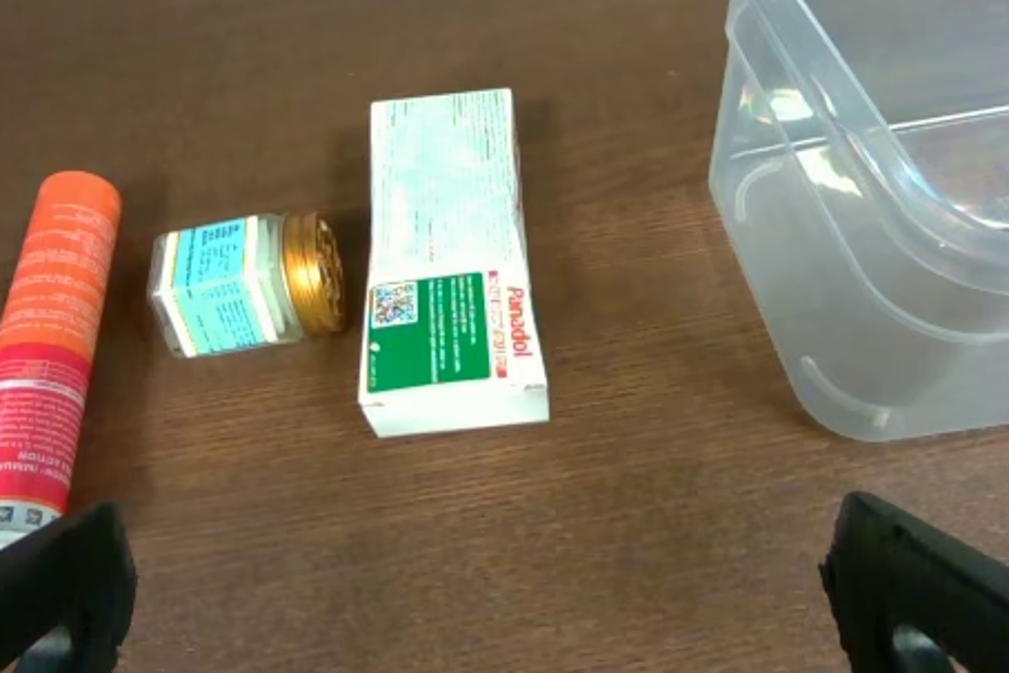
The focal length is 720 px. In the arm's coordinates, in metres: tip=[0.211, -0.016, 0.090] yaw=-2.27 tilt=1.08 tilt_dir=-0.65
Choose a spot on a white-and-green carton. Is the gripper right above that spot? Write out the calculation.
White-and-green carton: at (452, 358)
Going straight down, the gripper lands at: (522, 658)
Gap right in the image ≈ -0.017 m
Gap up in the image ≈ 0.071 m
Image right, in the arm's axes = (cos(yaw), sin(yaw)) = (cos(-2.27), sin(-2.27)) = (-0.644, -0.765)
Image up, in the arm's axes = (-sin(yaw), cos(yaw)) = (0.765, -0.644)
Move = gap right × image right + gap up × image up = -0.017 × (-0.644, -0.765) + 0.071 × (0.765, -0.644) = (0.065, -0.033) m
Goal = tip + move = (0.211, -0.016) + (0.065, -0.033) = (0.276, -0.049) m
Distance to move = √(0.065² + (-0.033)²) = 0.073 m
Lined up (within 0.02 m)? 0.073 ≥ 0.02, so no
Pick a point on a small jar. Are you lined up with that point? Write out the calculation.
Small jar: at (245, 276)
Going straight down, the gripper lands at: (522, 658)
Gap right in the image ≈ -0.078 m
Gap up in the image ≈ 0.097 m
Image right, in the arm's axes = (cos(yaw), sin(yaw)) = (cos(-2.27), sin(-2.27)) = (-0.644, -0.765)
Image up, in the arm's axes = (-sin(yaw), cos(yaw)) = (0.765, -0.644)
Move = gap right × image right + gap up × image up = -0.078 × (-0.644, -0.765) + 0.097 × (0.765, -0.644) = (0.124, -0.003) m
Goal = tip + move = (0.211, -0.016) + (0.124, -0.003) = (0.335, -0.019) m
Distance to move = √(0.124² + (-0.003)²) = 0.124 m
Lined up (within 0.02 m)? 0.124 ≥ 0.02, so no
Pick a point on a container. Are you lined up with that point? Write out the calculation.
Container: at (956, 154)
Going straight down, the gripper lands at: (522, 658)
Gap right in the image ≈ 0.160 m
Gap up in the image ≈ 0.159 m
Image right, in the arm's axes = (cos(yaw), sin(yaw)) = (cos(-2.27), sin(-2.27)) = (-0.644, -0.765)
Image up, in the arm's axes = (-sin(yaw), cos(yaw)) = (0.765, -0.644)
Move = gap right × image right + gap up × image up = 0.160 × (-0.644, -0.765) + 0.159 × (0.765, -0.644) = (0.019, -0.225) m
Goal = tip + move = (0.211, -0.016) + (0.019, -0.225) = (0.230, -0.241) m
Distance to move = √(0.019² + (-0.225)²) = 0.226 m
Lined up (within 0.02 m)? 0.226 ≥ 0.02, so no
